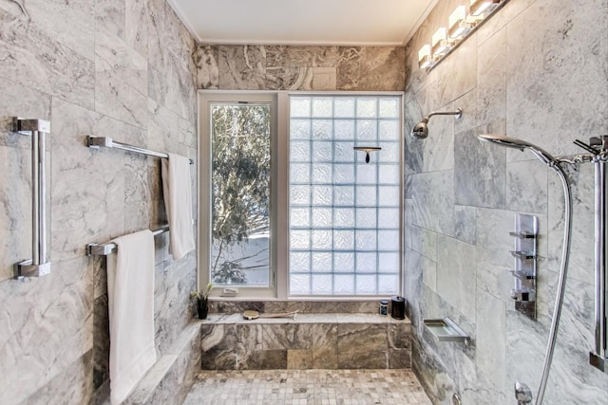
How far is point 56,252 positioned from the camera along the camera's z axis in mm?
1014

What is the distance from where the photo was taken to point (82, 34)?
1.12 m

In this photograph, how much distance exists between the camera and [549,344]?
3.05 feet

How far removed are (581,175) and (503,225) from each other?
40 cm

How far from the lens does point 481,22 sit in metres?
1.38

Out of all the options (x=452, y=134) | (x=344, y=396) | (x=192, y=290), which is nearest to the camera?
(x=452, y=134)

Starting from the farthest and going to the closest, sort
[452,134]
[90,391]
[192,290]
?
[192,290], [452,134], [90,391]

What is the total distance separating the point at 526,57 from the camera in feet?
3.63

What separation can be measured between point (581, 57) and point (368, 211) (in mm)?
1655

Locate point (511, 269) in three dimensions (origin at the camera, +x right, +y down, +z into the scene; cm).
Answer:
(80, 26, 120)

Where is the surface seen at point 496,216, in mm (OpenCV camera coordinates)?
(799, 59, 1286)

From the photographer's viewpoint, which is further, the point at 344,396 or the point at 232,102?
the point at 232,102

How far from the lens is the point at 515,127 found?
117 centimetres

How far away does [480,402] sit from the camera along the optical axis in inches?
54.7

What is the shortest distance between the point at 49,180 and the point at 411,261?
2.09m

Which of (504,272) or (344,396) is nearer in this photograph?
(504,272)

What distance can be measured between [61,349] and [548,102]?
70.7 inches

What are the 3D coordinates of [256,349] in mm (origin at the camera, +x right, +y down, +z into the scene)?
(-346, 1061, 2232)

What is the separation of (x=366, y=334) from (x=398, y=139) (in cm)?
149

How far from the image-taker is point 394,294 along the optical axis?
2455 mm

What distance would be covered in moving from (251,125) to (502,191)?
5.95ft

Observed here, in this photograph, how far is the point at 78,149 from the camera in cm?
111
